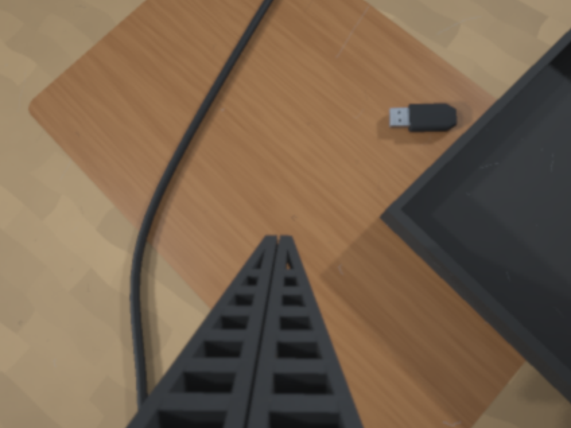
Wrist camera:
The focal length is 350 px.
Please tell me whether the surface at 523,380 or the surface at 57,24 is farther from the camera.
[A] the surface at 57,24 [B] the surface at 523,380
[A]
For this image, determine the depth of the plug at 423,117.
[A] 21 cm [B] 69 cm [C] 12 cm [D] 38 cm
[A]
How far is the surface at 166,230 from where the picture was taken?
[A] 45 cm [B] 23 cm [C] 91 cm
[B]
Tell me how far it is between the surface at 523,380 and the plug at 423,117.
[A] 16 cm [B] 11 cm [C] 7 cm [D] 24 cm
[A]
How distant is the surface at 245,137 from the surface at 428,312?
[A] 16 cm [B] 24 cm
[A]
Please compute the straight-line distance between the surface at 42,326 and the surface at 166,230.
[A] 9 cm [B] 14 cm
[A]
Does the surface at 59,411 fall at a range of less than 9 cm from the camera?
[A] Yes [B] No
[B]
